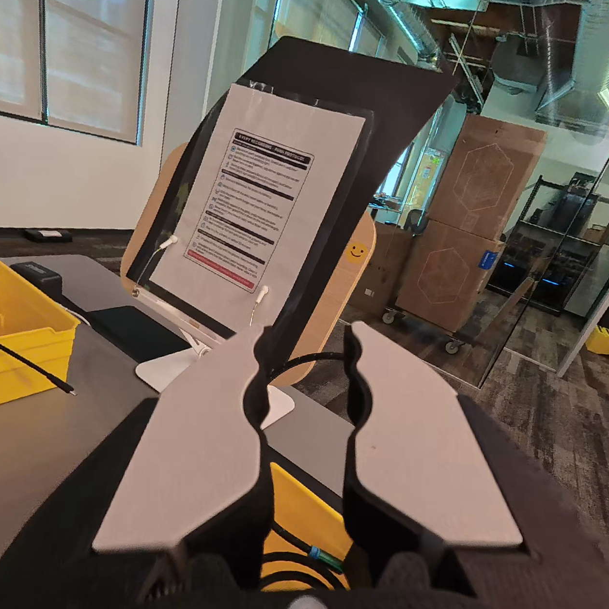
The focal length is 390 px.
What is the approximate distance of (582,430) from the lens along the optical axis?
99.52 inches

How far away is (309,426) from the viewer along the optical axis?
1.985 ft

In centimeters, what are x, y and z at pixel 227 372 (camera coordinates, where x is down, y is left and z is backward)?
(1.9, 2.0, -10.2)

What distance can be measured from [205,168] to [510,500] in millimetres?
553

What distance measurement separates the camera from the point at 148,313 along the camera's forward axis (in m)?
0.793

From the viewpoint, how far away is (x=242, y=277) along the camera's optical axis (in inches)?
19.64

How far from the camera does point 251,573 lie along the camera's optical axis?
12.19 inches

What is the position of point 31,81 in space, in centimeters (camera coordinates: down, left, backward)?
(-140.7, 175.7, -275.1)

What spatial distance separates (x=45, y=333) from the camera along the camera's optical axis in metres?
0.475

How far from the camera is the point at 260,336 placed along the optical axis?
0.390 ft

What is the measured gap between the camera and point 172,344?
71.4cm

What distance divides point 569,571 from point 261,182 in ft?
1.643

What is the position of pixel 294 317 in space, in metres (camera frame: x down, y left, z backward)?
(0.018, 0.011, -0.460)

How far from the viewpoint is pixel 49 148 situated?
2.909 meters

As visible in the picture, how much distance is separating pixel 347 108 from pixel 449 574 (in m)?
0.483
